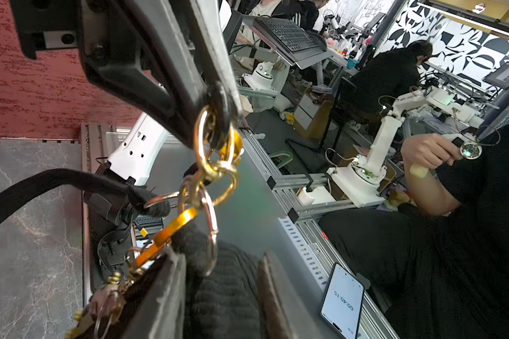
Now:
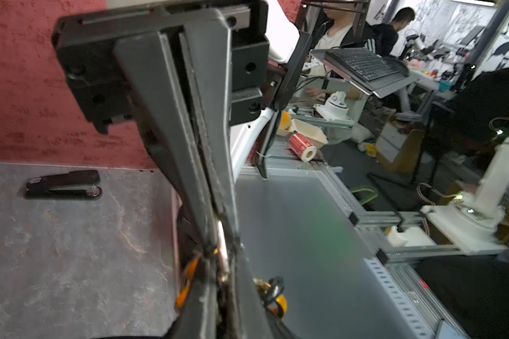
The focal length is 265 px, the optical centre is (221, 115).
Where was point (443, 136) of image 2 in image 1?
[346, 107]
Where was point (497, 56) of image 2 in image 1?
[391, 40]
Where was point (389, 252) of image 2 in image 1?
[299, 210]
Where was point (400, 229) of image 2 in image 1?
[309, 189]
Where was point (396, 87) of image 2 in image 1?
[314, 61]
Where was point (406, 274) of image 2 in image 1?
[311, 228]
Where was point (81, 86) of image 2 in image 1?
moved
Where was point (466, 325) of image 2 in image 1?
[352, 264]
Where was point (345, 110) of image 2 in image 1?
[270, 80]
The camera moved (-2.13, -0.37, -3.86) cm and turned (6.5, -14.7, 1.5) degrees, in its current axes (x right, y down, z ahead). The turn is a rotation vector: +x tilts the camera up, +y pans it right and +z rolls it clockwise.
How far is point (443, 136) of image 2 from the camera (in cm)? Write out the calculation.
Match in image 1: (346, 107)
Lens distortion: small
Corrected for the turn = (346, 107) rotated by (-6.5, 14.7, -1.5) degrees = (444, 134)
Disparity in y = 134 − 136 = -2 px, too small to triangulate
Depth by eye ≈ 214.0 cm
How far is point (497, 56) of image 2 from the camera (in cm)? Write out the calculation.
Match in image 1: (391, 40)
Lens distortion: small
Corrected for the turn = (391, 40) rotated by (-6.5, 14.7, -1.5) degrees = (499, 52)
Disparity in y = 52 − 56 = -4 px, too small to triangulate
Depth by eye ≈ 270.1 cm
